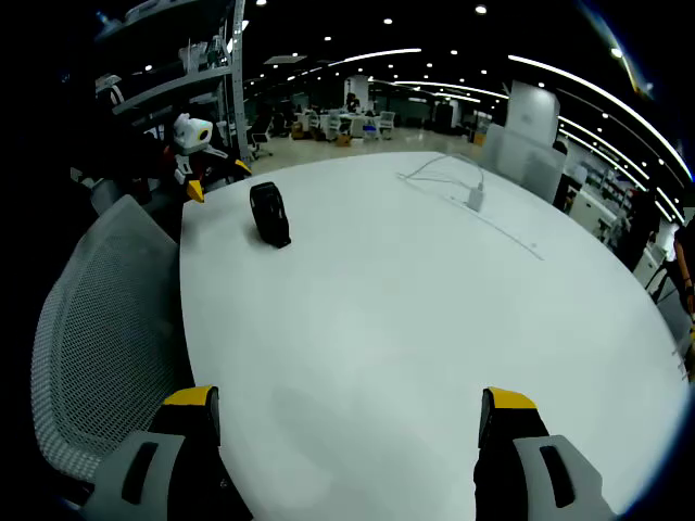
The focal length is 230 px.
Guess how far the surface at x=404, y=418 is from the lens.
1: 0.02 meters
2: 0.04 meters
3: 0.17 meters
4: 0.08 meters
3: 0.17 meters

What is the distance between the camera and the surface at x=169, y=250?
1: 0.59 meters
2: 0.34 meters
2: 0.34 meters

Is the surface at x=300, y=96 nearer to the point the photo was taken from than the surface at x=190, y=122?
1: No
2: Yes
1: No

